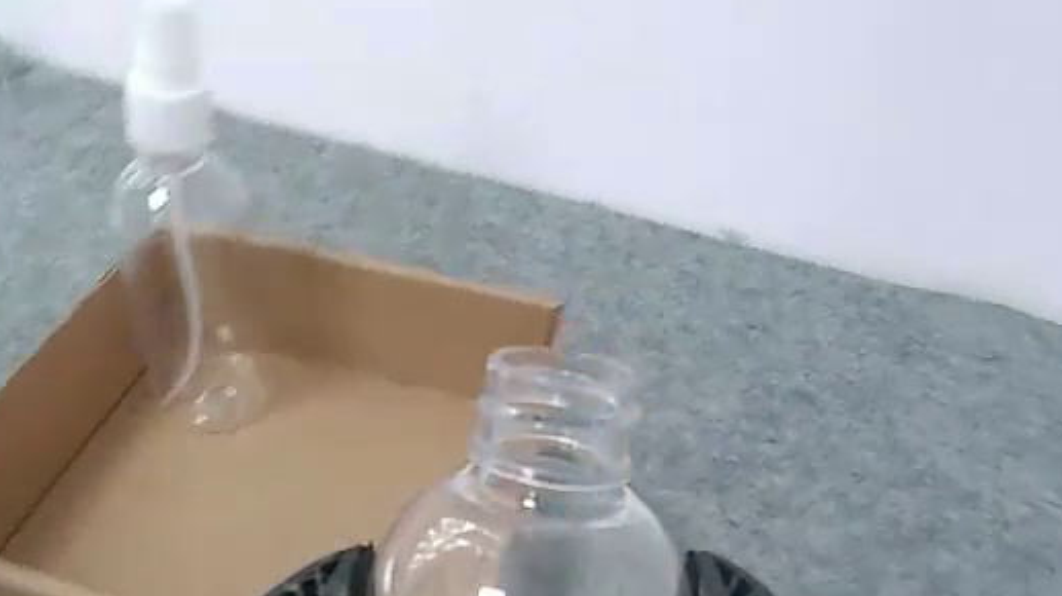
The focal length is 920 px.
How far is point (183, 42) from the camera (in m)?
0.255
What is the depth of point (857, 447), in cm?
36.1
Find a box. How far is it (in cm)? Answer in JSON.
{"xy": [81, 539], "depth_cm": 29.8}
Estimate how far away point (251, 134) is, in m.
0.484
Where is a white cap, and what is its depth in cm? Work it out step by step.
Position in the image: (167, 99)
Edges: (128, 73), (200, 73)
Size in the image = 200 - 128 = 72 px
Physical size ≈ 1.9 cm
Depth = focal length * physical size / size in the image = 920 * 1.9 / 72 = 24.3 cm
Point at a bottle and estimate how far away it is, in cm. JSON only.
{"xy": [181, 200], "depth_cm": 28.0}
